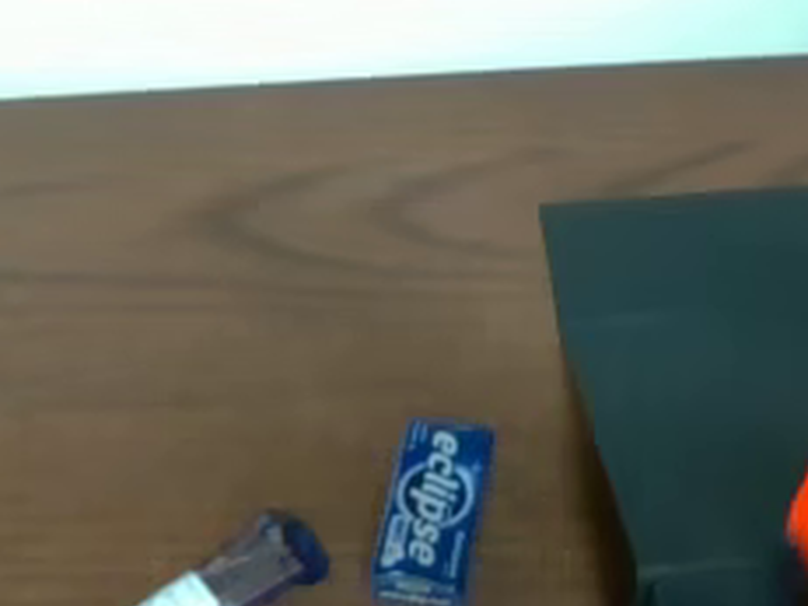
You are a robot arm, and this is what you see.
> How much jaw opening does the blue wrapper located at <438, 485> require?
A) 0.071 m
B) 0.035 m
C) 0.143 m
B)
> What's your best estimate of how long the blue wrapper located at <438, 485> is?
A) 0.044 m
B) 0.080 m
B)
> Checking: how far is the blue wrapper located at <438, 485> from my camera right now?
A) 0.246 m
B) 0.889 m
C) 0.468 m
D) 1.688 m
C)
